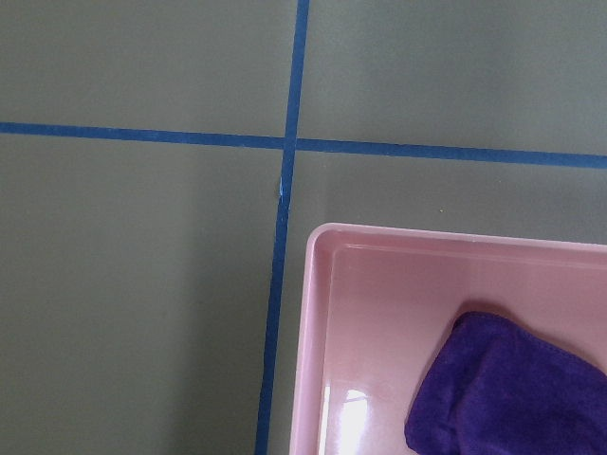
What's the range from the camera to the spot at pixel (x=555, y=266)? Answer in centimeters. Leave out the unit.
33.6
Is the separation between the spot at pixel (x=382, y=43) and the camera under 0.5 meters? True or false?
true
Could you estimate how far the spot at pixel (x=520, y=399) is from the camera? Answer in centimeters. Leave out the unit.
30.4
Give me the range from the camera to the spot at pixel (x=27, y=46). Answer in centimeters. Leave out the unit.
40.4
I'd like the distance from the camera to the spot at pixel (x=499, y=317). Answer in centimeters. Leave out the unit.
32.5
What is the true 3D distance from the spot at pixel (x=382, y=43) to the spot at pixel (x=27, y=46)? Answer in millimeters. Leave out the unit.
324
